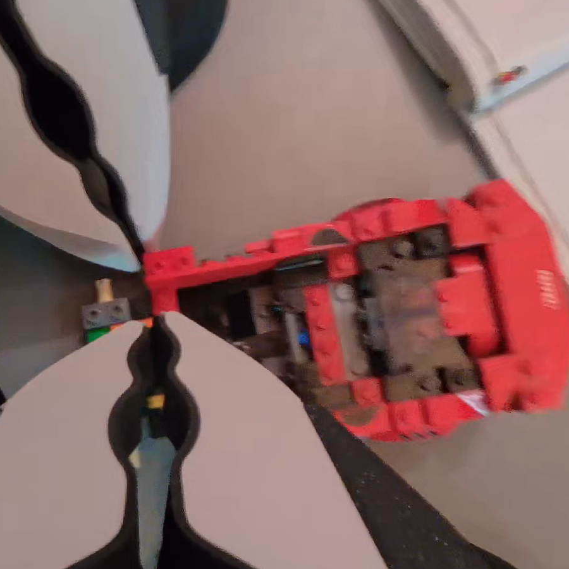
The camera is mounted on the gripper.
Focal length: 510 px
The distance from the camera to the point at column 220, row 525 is 7 cm.
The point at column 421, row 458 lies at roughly 18 cm from the camera.
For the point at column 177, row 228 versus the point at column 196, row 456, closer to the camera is the point at column 196, row 456.
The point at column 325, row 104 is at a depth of 20 cm.
